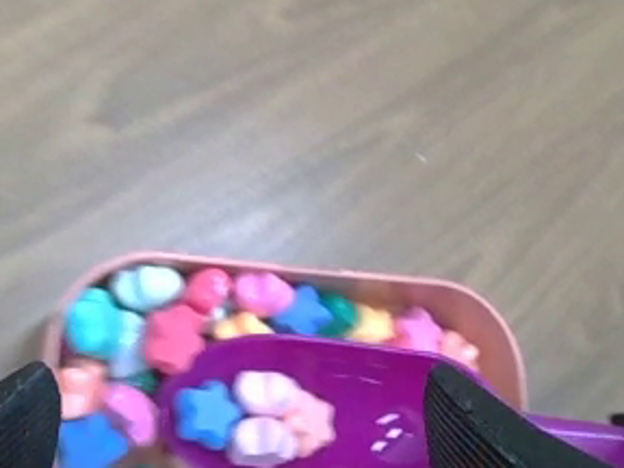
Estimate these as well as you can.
Q: Work out how far the spot at <124, 185> is from the spot at <560, 176>. Measure in centimetres. Just the number.
A: 22.9
Q: Is the spot at <124, 185> more remote from the camera than the spot at <562, 388>?
A: Nope.
Q: Tell me if the spot at <367, 399> is nearer to the camera than 70 cm.
A: Yep.
Q: Find the depth of the spot at <560, 176>. Measure in centimetres. Just the number.
A: 44.7
Q: is the spot at <213, 44> closer than 20 cm to the camera
A: Nope.
